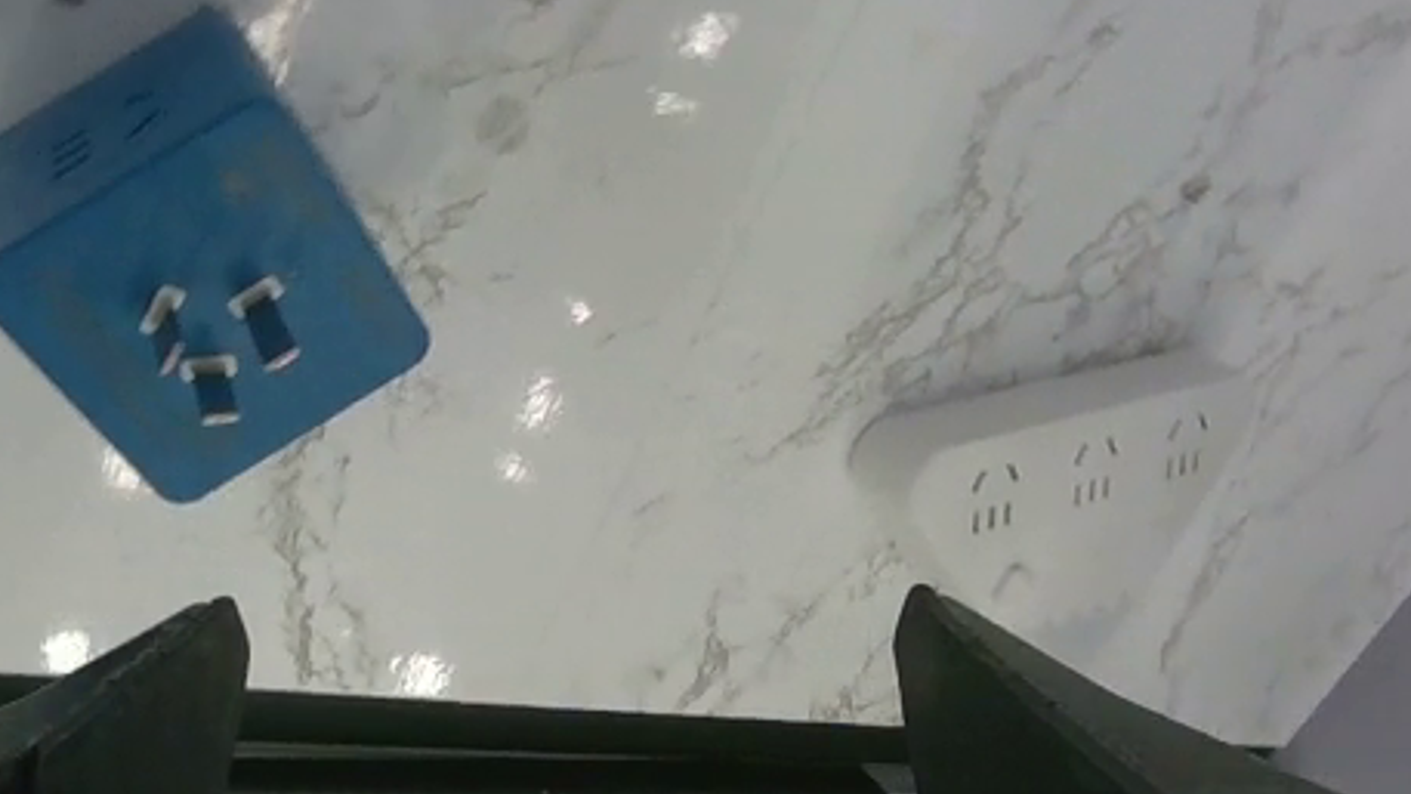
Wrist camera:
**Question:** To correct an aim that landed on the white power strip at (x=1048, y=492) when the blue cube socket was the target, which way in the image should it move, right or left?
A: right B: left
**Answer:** B

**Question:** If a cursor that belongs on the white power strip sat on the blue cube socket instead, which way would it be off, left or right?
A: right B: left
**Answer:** B

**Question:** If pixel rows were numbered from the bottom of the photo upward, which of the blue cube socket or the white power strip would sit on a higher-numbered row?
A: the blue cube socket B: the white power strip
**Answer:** A

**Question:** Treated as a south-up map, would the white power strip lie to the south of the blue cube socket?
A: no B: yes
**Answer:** A

